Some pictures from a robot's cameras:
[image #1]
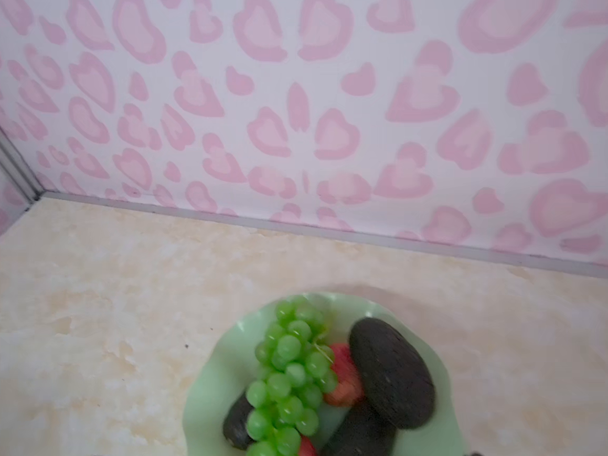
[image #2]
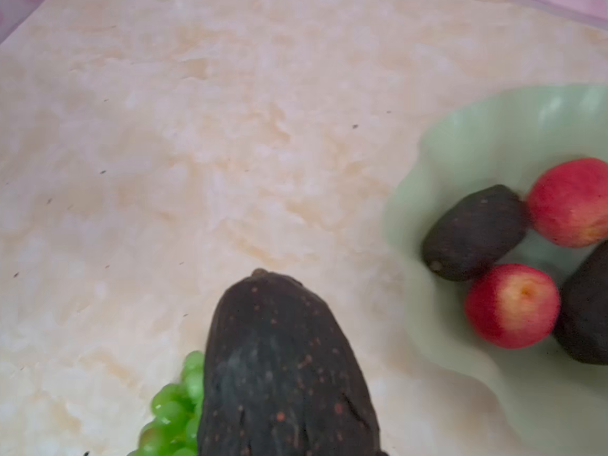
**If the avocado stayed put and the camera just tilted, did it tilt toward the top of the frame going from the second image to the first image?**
yes

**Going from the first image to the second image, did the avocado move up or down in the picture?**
up

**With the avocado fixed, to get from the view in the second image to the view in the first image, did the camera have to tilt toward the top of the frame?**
yes

